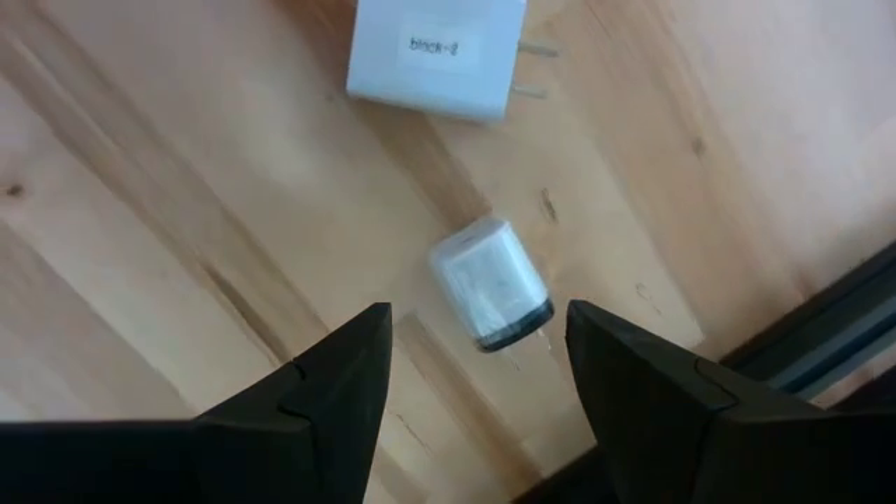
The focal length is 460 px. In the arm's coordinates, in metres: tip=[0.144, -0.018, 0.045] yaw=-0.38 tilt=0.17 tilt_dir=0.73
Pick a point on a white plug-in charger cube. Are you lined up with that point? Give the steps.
White plug-in charger cube: at (434, 46)
Where the gripper would land: (468, 278)
Gap right in the picture ≈ -0.012 m
Gap up in the picture ≈ 0.070 m
Picture right, in the arm's axes = (cos(yaw), sin(yaw)) = (cos(-0.38), sin(-0.38)) = (0.929, -0.371)
Picture up, in the arm's axes = (-sin(yaw), cos(yaw)) = (0.371, 0.929)
Move = gap right × picture right + gap up × picture up = -0.012 × (0.929, -0.371) + 0.070 × (0.371, 0.929) = (0.015, 0.069) m
Goal = tip + move = (0.144, -0.018) + (0.015, 0.069) = (0.159, 0.051) m
Distance to move = √(0.015² + 0.069²) = 0.071 m
Lined up (within 0.02 m)? 0.071 ≥ 0.02, so no
